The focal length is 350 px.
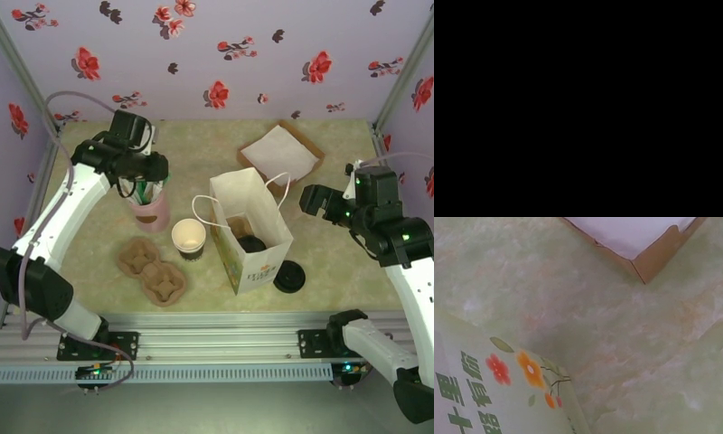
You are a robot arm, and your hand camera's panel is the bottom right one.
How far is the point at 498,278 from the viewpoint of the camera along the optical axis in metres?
0.53

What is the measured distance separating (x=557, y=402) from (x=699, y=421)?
0.470 feet

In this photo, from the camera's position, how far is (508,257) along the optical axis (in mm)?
530

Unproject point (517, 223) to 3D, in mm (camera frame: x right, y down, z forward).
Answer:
(-92, -155, 543)

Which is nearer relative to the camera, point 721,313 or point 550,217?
point 721,313

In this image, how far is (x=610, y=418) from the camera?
15.26 inches

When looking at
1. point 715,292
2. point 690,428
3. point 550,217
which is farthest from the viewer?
point 550,217

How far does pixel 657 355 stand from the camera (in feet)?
1.26

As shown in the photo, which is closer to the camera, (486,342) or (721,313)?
(486,342)

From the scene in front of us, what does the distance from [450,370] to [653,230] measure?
0.28 m

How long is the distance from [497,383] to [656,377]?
7.22 inches

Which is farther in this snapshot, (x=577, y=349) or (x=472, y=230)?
(x=472, y=230)

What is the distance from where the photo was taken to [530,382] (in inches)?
12.57

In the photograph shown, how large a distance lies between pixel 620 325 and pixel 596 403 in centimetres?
9.4

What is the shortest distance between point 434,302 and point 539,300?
0.20 meters

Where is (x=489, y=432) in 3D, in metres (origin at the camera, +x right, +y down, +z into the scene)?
(-0.055, 0.066, 0.223)

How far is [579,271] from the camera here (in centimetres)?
46.5

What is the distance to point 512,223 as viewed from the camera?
54.8 centimetres

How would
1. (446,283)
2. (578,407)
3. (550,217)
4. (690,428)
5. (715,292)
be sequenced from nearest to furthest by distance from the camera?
(690,428), (715,292), (578,407), (550,217), (446,283)

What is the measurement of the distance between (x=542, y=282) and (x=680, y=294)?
0.628 ft

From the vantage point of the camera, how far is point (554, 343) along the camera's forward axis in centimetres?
44.8

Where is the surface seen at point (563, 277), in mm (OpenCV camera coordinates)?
(-19, -65, 474)

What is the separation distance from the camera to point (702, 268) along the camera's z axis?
1.282ft
